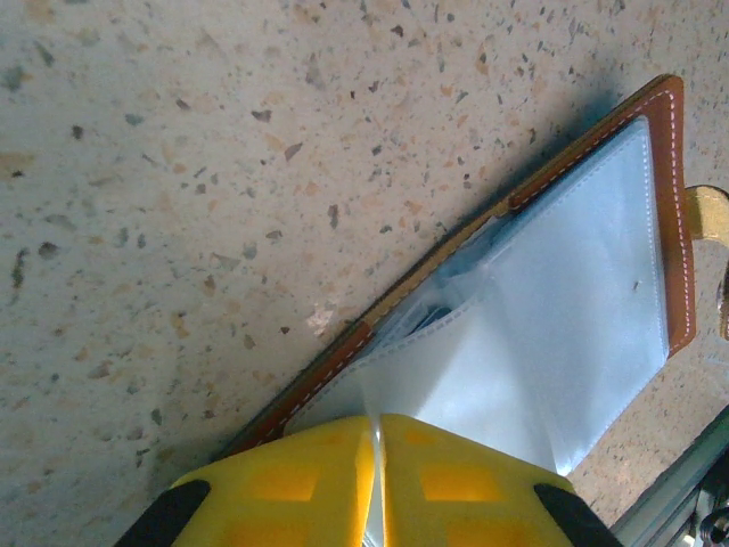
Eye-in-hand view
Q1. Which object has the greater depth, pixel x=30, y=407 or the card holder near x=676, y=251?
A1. The card holder near x=676, y=251, it's more distant.

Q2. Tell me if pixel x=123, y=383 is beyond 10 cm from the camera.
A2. no

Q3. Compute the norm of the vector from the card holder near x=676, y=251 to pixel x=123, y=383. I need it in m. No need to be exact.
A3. Somewhere around 0.15 m.

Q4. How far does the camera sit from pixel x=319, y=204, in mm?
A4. That's 81 mm.

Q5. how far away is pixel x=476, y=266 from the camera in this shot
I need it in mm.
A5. I'd estimate 93 mm.

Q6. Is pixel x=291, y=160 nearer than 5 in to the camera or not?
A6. yes

